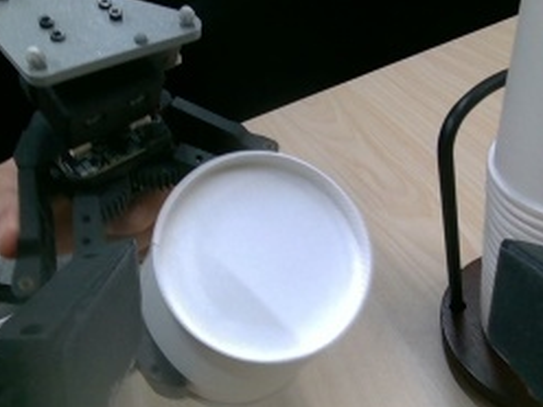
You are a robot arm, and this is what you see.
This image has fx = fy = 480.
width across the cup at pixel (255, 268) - 6.8 cm.
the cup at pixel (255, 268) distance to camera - 11.6 cm.
